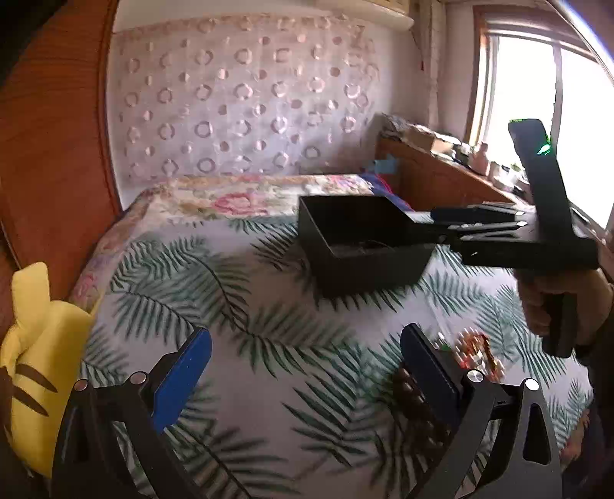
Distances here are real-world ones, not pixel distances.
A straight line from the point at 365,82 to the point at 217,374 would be 231cm long.
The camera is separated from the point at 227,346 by 18cm.
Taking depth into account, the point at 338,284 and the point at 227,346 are 12cm apart.
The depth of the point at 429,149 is 146cm.
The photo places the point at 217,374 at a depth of 16cm.
